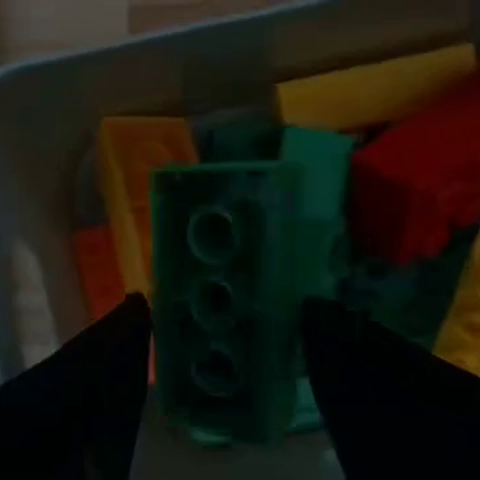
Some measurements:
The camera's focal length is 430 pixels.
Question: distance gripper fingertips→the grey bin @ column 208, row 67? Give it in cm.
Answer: 6.9 centimeters

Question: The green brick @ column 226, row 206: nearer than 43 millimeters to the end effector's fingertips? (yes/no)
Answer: yes

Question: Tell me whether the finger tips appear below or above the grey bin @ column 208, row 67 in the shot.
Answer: below

